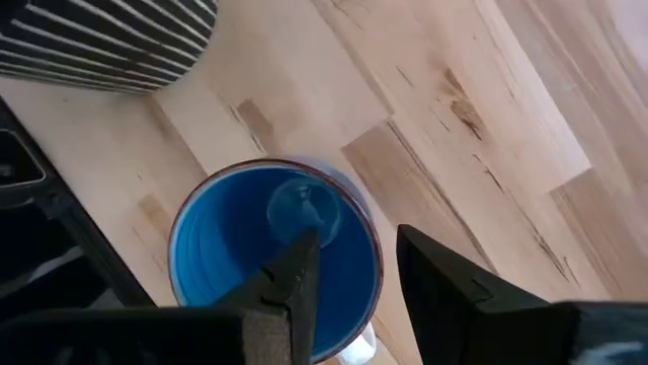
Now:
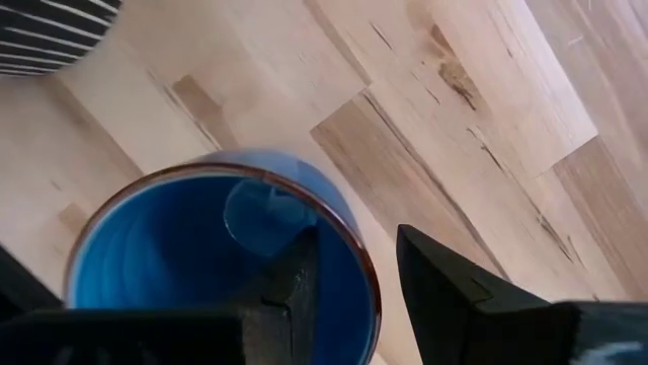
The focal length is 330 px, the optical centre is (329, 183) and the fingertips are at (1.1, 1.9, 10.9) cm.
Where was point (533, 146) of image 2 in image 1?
[531, 173]
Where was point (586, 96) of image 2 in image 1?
[580, 134]
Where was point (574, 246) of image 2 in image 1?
[570, 266]
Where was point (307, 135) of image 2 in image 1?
[338, 151]
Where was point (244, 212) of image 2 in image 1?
[282, 210]
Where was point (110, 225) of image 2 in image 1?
[193, 210]
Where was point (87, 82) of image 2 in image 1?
[174, 101]
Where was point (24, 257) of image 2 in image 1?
[111, 236]
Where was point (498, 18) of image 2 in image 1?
[503, 67]
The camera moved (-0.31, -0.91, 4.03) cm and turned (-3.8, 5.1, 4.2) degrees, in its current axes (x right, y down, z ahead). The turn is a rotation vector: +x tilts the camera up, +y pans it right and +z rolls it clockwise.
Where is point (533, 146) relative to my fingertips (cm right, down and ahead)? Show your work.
In image 1: (531, 173)
Lens distortion: small
Without the rotation = (531, 173) rotated by (3.8, -5.1, -4.2) degrees = (492, 139)
Disparity in x = 492 - 533 = -41 px
Pixels from centre = 492 - 329 = 163 px
Depth = (focal length * move right - pixels from centre * move ahead) / disparity = (330 * (-0.31) - 163 * 4.03) / (-41) = (-102.3 - 656.89) / (-41) = -759.19 / (-41) = 18.5 cm
Right of the camera ~ 11.6 cm
Down from the camera ~ -2.1 cm
Offset = (right, down, depth) - fingertips = (11.6, -2.1, 18.5) - (1.1, 1.9, 10.9) = (10.5, -4.0, 7.6) cm
Would the fingertips close on that exact spot? no
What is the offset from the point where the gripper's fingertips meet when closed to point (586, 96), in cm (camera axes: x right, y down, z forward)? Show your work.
In image 1: (580, 134)
Lens distortion: small
Without the rotation = (580, 134) rotated by (3.8, -5.1, -4.2) degrees = (535, 99)
Disparity in x = 535 - 586 = -51 px
Pixels from centre = 535 - 329 = 206 px
Depth = (focal length * move right - pixels from centre * move ahead) / disparity = (330 * (-0.31) - 206 * 4.03) / (-51) = (-102.3 - 830.18) / (-51) = -932.48 / (-51) = 18.3 cm
Right of the camera ~ 14.5 cm
Down from the camera ~ -4.9 cm
Offset = (right, down, depth) - fingertips = (14.5, -4.9, 18.3) - (1.1, 1.9, 10.9) = (13.4, -6.8, 7.4) cm
Would the fingertips close on that exact spot? no
